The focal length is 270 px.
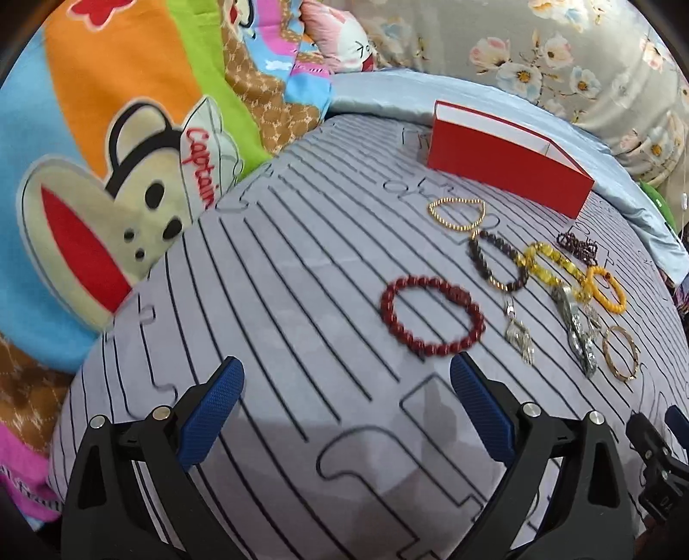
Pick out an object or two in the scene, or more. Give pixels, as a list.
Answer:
- silver pendant chain (519,333)
- gold bead bracelet (457,213)
- dark bead bracelet (495,265)
- red bead bracelet (431,315)
- colourful cartoon blanket (107,150)

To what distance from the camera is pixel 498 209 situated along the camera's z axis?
0.239 meters

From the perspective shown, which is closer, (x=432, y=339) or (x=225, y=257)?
(x=432, y=339)

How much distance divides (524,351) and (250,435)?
0.165m

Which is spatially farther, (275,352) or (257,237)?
(257,237)

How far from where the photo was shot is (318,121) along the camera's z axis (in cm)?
41.5

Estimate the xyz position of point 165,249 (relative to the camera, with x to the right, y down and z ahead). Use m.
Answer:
(-0.153, -0.026, 0.188)

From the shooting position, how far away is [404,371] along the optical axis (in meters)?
0.132

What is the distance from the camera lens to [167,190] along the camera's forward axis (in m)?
0.177

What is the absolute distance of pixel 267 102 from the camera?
0.364 m

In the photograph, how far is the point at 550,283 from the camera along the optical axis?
0.175m

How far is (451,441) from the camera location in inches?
4.13

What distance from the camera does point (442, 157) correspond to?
0.273 meters

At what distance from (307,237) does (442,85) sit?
3.199 feet

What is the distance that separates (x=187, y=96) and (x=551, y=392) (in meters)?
0.359

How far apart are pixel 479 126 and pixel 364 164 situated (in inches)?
10.43

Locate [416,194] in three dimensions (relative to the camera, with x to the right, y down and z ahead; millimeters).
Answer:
(70, -83, 244)

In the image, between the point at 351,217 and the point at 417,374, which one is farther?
the point at 351,217
